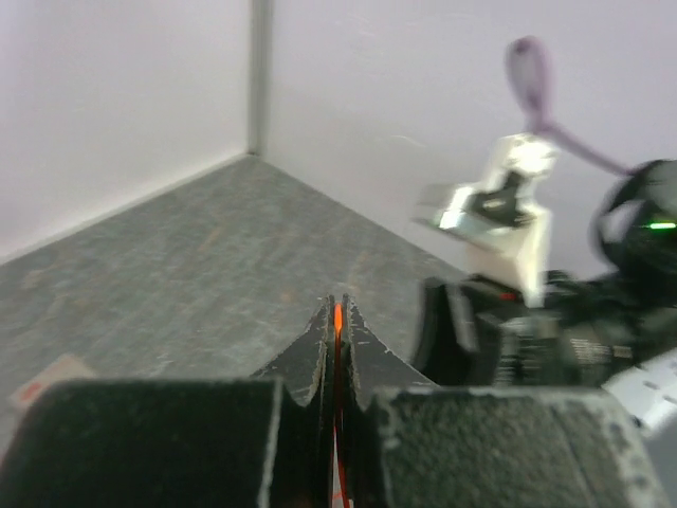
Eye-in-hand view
(1) Between the point at (565, 119) and the point at (325, 484), which is nearer the lens? Format: JSON
Solution: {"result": "point at (325, 484)"}
(2) So how far is the point at (641, 71) from the point at (133, 284)? Answer in meters. Format: JSON
Solution: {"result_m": 0.749}
(3) Depth reading at the point at (347, 209)? Answer in meters. Format: JSON
Solution: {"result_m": 0.837}
(4) I'd like the distance from the camera to the point at (142, 297). Answer in meters. Format: JSON
Solution: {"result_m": 0.593}
(5) Length of the straight line joining the point at (347, 209) and the point at (36, 342)? Answer in meters. Format: JSON
Solution: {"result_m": 0.547}
